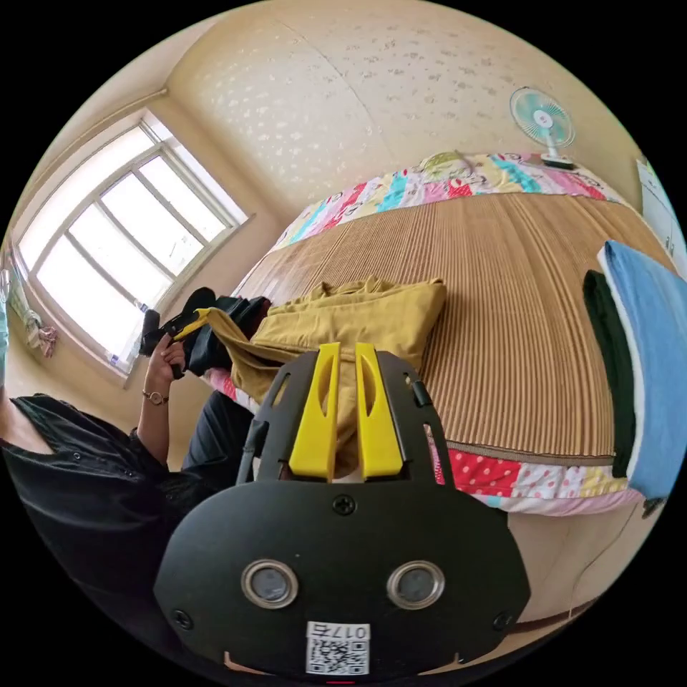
<question>Give me the direct distance from the point at (290, 342) to the point at (195, 232). In inches, please.</question>
<answer>75.2</answer>
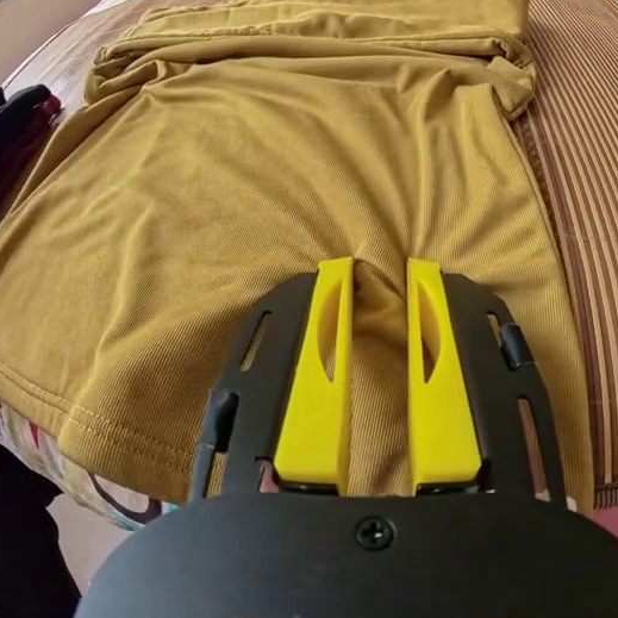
<question>Give me the direct distance from the point at (612, 434) to the point at (328, 178). In inches, please.</question>
<answer>8.2</answer>
